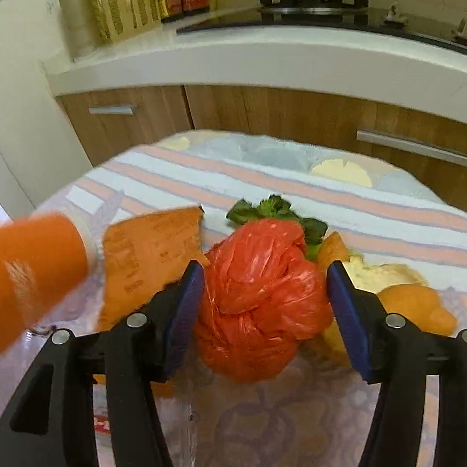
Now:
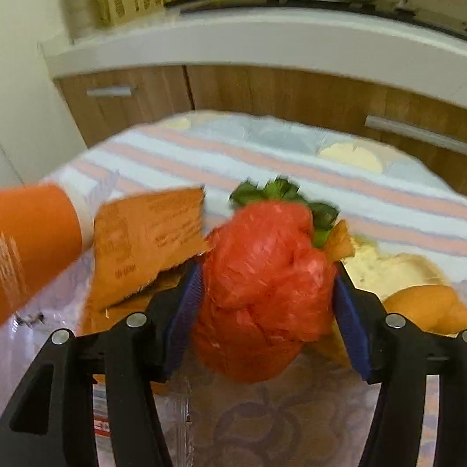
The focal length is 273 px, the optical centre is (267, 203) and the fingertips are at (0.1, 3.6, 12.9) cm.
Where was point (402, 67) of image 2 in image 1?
[390, 83]
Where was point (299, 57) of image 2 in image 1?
[291, 77]
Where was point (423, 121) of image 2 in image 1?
[412, 133]
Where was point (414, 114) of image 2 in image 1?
[403, 127]
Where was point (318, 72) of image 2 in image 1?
[310, 90]
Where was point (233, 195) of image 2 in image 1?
[230, 213]
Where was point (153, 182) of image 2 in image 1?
[155, 201]
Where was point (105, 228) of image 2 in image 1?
[112, 247]
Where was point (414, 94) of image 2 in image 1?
[402, 108]
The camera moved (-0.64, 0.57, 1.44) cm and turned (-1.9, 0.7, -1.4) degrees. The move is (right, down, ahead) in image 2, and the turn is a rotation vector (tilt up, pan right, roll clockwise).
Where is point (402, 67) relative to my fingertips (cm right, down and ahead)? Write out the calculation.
In image 1: (390, 83)
Lens distortion: too large to triangulate
Estimated depth ≈ 19.6 cm
Right of the camera ≈ 11.9 cm
Down from the camera ≈ -11.9 cm
From the fingertips = (right, down, depth) − fingertips = (11.9, -11.9, 19.6) − (0.1, 3.6, 12.9) = (11.8, -15.5, 6.7) cm
Between the fingers? no
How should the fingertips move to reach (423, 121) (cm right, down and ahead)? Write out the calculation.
In image 1: (412, 133)
Lens distortion: too large to triangulate
Estimated depth ≈ 23.1 cm
Right of the camera ≈ 15.7 cm
Down from the camera ≈ -8.1 cm
From the fingertips = (right, down, depth) − fingertips = (15.7, -8.1, 23.1) − (0.1, 3.6, 12.9) = (15.6, -11.7, 10.2) cm
Between the fingers? no
